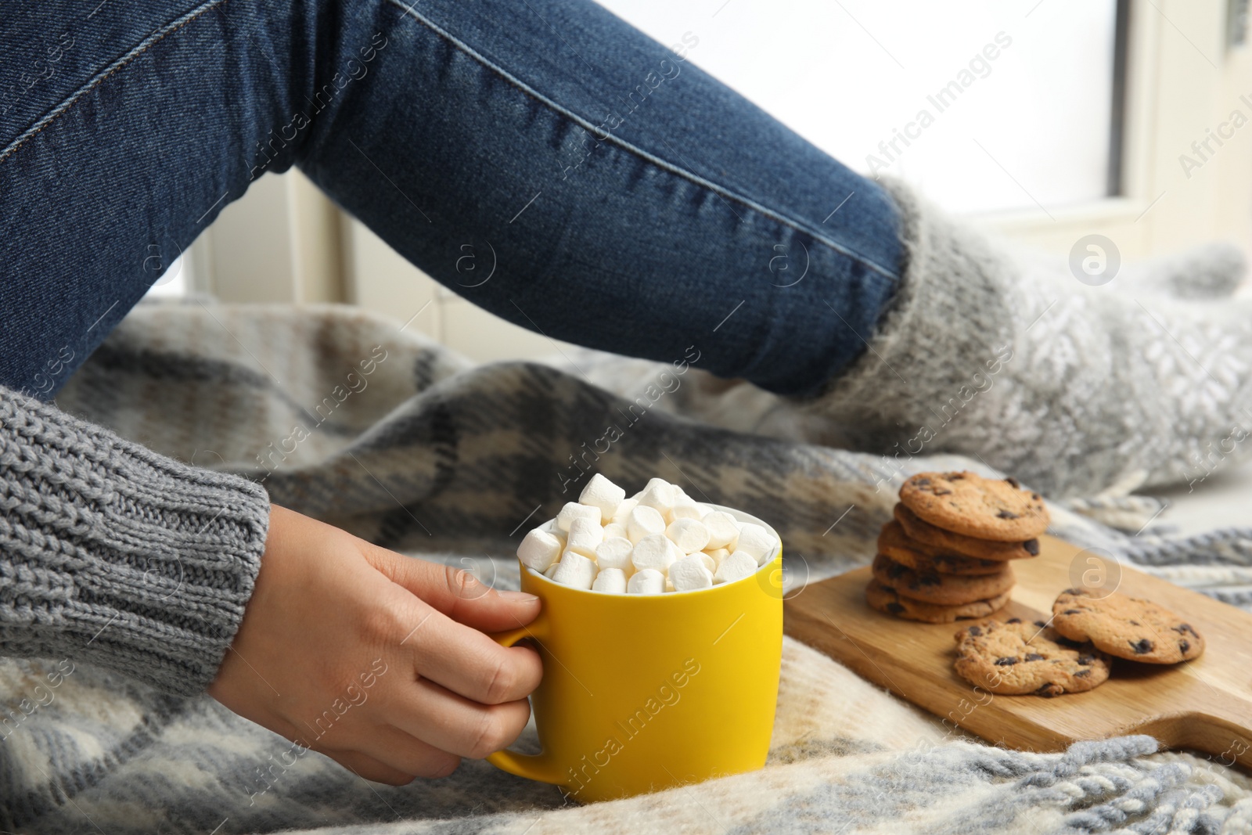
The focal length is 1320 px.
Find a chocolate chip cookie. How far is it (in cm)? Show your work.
Pixel: (1027, 660)
Endpoints: (957, 650), (1108, 671)
Size in the image = √((1108 - 957)² + (671 - 650)²) = 152 px
Actual size ≈ 6.1 cm
Distance from the camera = focal length × actual size / size in the image = 1320 × 6.1 / 152 = 53.0 cm
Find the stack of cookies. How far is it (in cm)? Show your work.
Pixel: (955, 546)
Endpoints: (870, 605), (1037, 494)
Size in the image = √((1037 - 870)² + (605 - 494)²) = 201 px
Actual size ≈ 8.6 cm
Distance from the camera = focal length × actual size / size in the image = 1320 × 8.6 / 201 = 56.5 cm
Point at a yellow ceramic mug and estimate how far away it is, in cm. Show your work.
Pixel: (652, 684)
Endpoints: (487, 759), (780, 634)
Size in the image = √((780 - 487)² + (759 - 634)²) = 319 px
Actual size ≈ 10.9 cm
Distance from the camera = focal length × actual size / size in the image = 1320 × 10.9 / 319 = 45.1 cm
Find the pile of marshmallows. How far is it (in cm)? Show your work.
Pixel: (645, 541)
Endpoints: (523, 541), (778, 546)
Size in the image = √((778 - 523)² + (546 - 541)²) = 255 px
Actual size ≈ 8.9 cm
Distance from the camera = focal length × actual size / size in the image = 1320 × 8.9 / 255 = 46.1 cm
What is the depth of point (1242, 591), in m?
0.623
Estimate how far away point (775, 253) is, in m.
0.609
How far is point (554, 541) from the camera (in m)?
0.460
